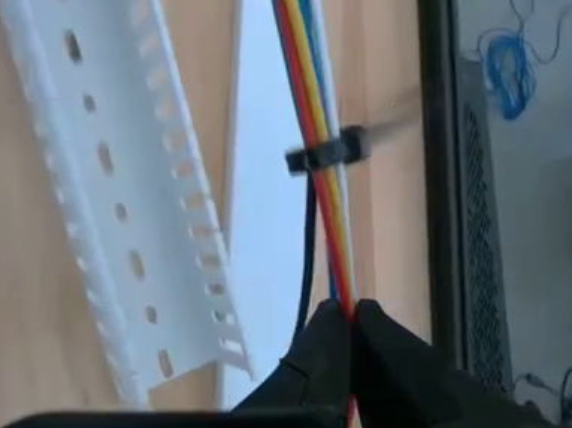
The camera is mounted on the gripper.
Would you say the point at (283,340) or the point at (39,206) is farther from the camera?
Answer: The point at (283,340)
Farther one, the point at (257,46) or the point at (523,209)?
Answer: The point at (523,209)
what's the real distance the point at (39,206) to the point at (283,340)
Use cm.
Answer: 13.8cm
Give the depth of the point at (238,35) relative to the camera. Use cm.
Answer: 25.4cm
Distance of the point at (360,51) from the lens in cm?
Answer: 30.6cm
